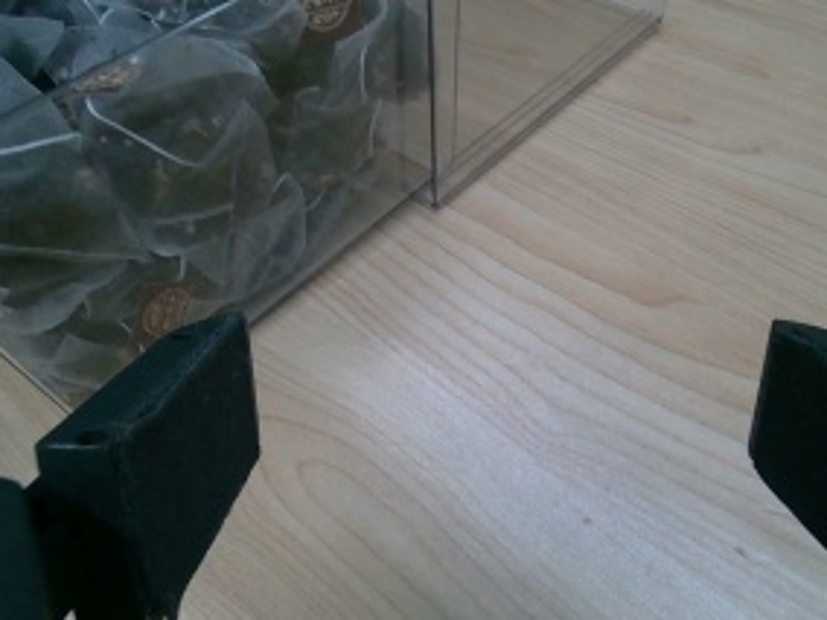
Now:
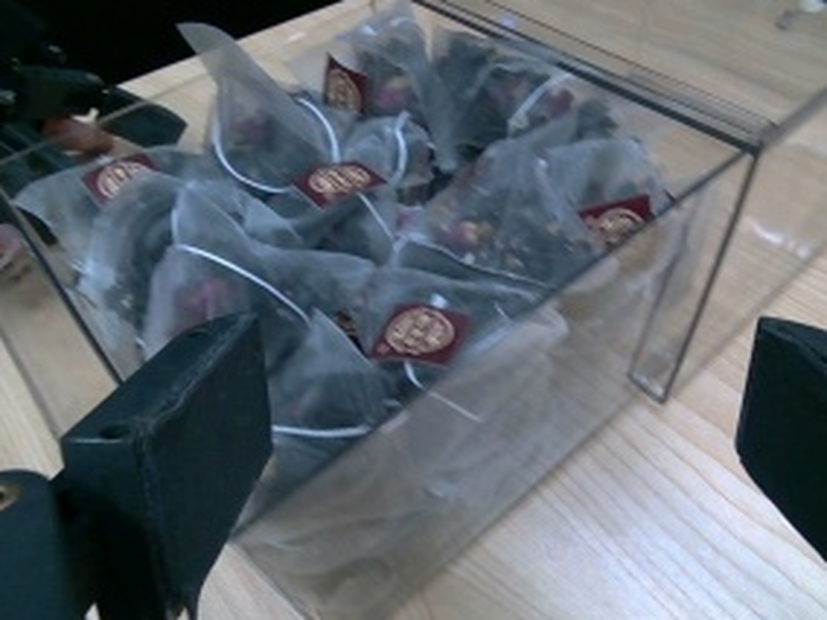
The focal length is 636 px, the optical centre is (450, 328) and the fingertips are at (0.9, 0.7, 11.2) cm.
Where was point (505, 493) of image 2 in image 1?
[267, 284]
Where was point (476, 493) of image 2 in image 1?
[218, 268]
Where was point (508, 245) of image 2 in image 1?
out of view
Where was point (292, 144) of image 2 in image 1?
out of view
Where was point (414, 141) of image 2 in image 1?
out of view
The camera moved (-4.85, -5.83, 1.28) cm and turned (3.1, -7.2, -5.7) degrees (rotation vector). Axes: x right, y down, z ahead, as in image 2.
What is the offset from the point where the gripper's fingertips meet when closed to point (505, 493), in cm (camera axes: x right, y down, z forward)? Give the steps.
Match in image 1: (267, 284)
Lens distortion: small
Without the rotation = (267, 284) rotated by (-3.1, 7.2, 5.7) degrees = (355, 306)
Parallax in y = 306 - 493 = -187 px
Pixels from centre = 306 - 328 = -22 px
Depth = (focal length × move down - pixels from centre × move ahead) / parallax = (636 × (-5.83) - (-22) × 1.28) / (-187) = (-3707.88 - (-28.16)) / (-187) = -3679.72 / (-187) = 19.7 cm
Right of the camera = (x - centre x) × depth / focal length = (505 - 450) × 19.7 / 636 = 1.7 cm
Down from the camera = (y - centre y) × depth / focal length = (493 - 328) × 19.7 / 636 = 5.1 cm
From the fingertips = (right, down, depth) - fingertips = (1.7, 5.1, 19.7) - (0.9, 0.7, 11.2) = (0.8, 4.4, 8.5) cm
Is that point where the fingertips would close? no
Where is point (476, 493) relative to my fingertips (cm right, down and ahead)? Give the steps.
Match in image 1: (218, 268)
Lens distortion: small
Without the rotation = (218, 268) rotated by (-3.1, 7.2, 5.7) degrees = (311, 286)
Parallax in y = 286 - 493 = -207 px
Pixels from centre = 286 - 328 = -42 px
Depth = (focal length × move down - pixels from centre × move ahead) / parallax = (636 × (-5.83) - (-42) × 1.28) / (-207) = (-3707.88 - (-53.76)) / (-207) = -3654.12 / (-207) = 17.7 cm
Right of the camera = (x - centre x) × depth / focal length = (476 - 450) × 17.7 / 636 = 0.7 cm
Down from the camera = (y - centre y) × depth / focal length = (493 - 328) × 17.7 / 636 = 4.6 cm
From the fingertips = (right, down, depth) - fingertips = (0.7, 4.6, 17.7) - (0.9, 0.7, 11.2) = (-0.2, 3.9, 6.5) cm
Is that point where the fingertips would close? no
